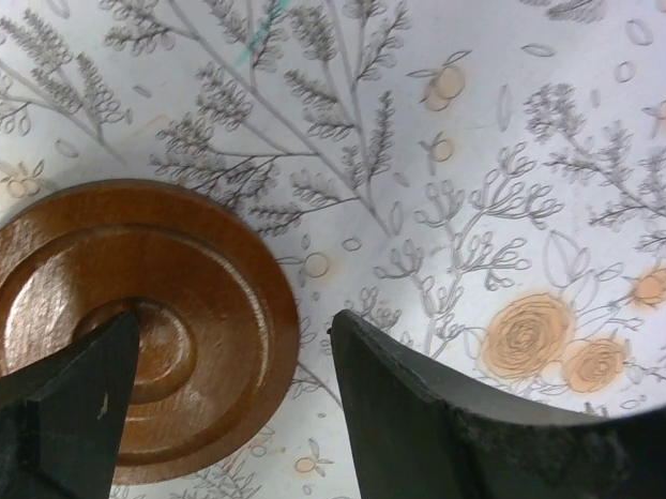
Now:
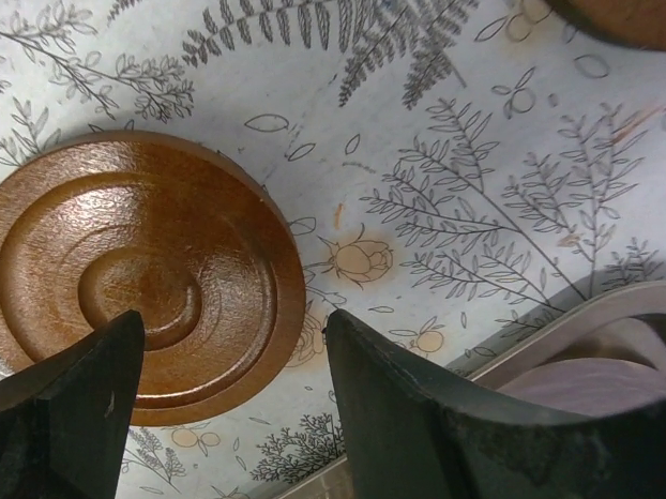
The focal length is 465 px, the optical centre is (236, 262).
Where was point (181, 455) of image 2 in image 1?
out of view
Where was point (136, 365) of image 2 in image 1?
on the gripper
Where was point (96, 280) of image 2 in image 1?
out of view
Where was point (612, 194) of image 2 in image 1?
[248, 495]
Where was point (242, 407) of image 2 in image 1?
out of view
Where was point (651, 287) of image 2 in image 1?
out of view
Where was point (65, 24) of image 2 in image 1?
out of view
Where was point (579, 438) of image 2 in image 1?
on the gripper
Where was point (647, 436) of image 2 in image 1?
on the gripper
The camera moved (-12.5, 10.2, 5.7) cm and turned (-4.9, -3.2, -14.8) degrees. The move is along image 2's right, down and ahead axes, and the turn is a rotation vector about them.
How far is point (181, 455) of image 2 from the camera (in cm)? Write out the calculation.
In image 1: out of view, so can't triangulate
Estimated depth ≈ 20.1 cm
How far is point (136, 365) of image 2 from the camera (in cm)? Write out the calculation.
In image 1: it moves with the camera, so can't triangulate
Estimated depth ≈ 14.0 cm
